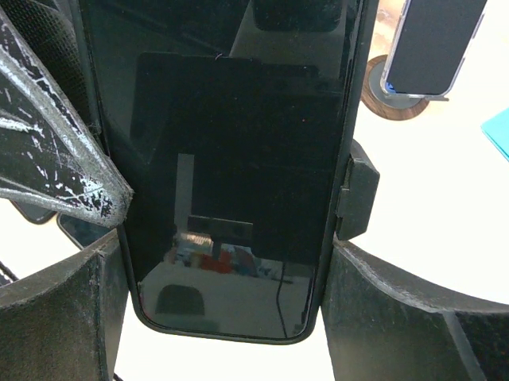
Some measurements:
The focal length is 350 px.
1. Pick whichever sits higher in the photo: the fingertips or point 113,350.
The fingertips.
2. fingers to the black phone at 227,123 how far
About 0.064m.
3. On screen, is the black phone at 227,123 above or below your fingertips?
Above.
